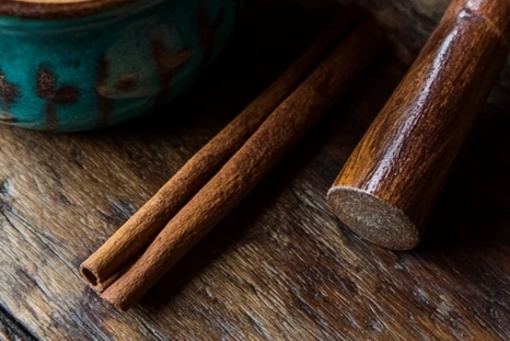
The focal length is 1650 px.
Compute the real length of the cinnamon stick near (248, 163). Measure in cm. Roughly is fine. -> 9
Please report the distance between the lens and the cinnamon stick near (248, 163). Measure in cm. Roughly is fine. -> 40
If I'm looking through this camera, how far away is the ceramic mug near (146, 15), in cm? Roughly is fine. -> 36
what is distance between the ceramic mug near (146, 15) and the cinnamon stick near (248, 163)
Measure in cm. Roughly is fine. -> 6
